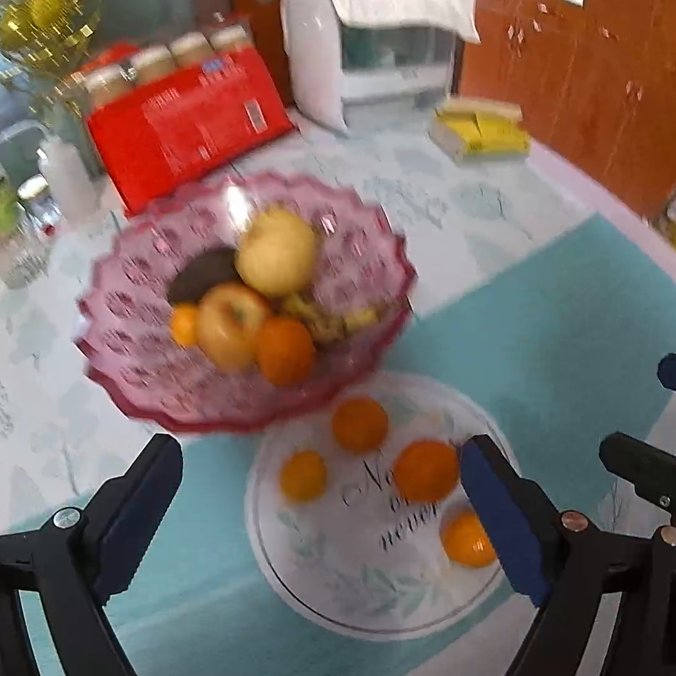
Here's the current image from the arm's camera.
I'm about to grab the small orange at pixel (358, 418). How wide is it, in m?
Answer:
0.039 m.
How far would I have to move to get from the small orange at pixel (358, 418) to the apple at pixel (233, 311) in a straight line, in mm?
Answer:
120 mm.
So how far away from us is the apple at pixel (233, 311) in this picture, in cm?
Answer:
28.3 cm.
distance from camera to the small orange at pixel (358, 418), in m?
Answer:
0.257 m.
